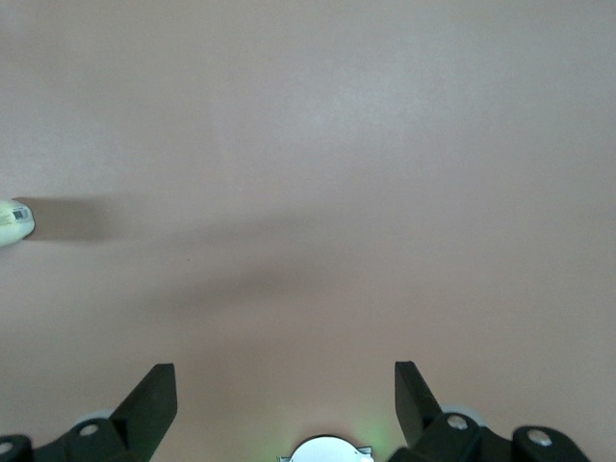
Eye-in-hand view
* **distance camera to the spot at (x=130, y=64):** 59 cm
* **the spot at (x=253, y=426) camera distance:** 72 cm
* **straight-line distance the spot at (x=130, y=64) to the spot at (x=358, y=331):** 59 cm
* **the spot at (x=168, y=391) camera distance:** 15 cm
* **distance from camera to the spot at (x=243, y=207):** 63 cm
